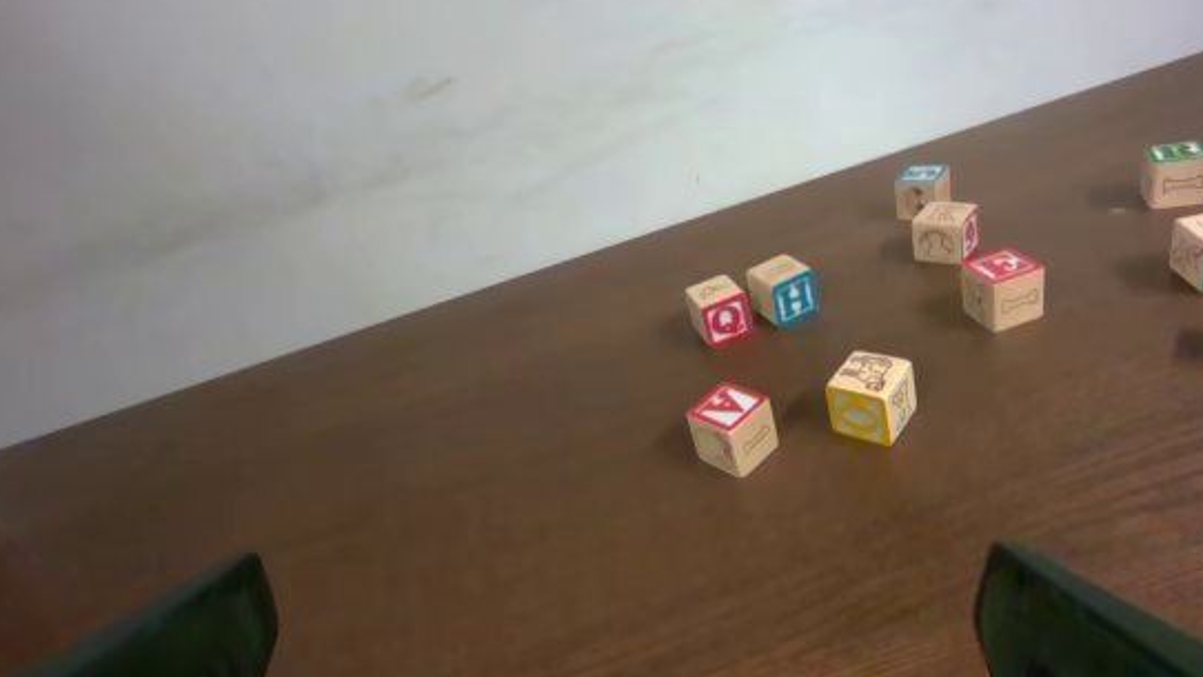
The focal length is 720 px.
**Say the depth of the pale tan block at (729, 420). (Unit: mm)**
340 millimetres.

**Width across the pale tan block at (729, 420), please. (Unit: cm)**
4.2 centimetres.

